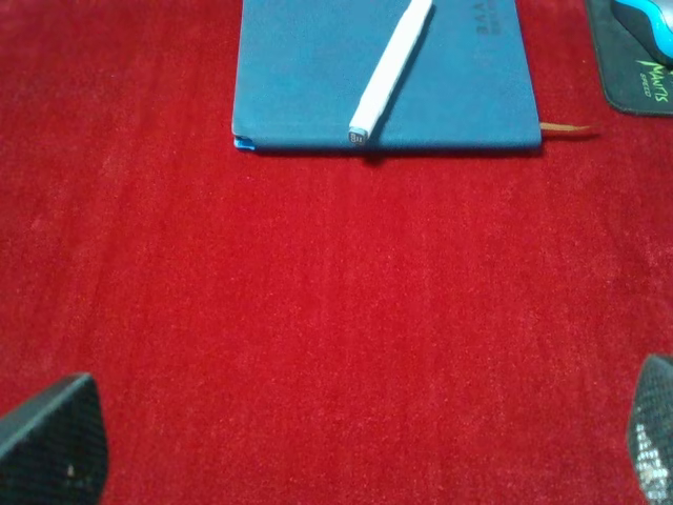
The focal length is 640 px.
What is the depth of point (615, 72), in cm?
48.9
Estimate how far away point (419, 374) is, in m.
0.36
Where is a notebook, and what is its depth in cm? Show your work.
Pixel: (305, 74)
Opposite edges: (237, 76), (529, 76)
Apparent size = 529 - 237 = 292 px
True size ≈ 21.0 cm
Depth = focal length × true size / apparent size = 640 × 21.0 / 292 = 46.0 cm
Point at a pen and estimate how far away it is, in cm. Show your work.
Pixel: (390, 66)
Opposite edges: (377, 64), (399, 75)
Apparent size = √((399 - 377)² + (75 - 64)²) = 25 px
True size ≈ 1.8 cm
Depth = focal length × true size / apparent size = 640 × 1.8 / 25 = 46.1 cm
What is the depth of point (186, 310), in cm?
38.4
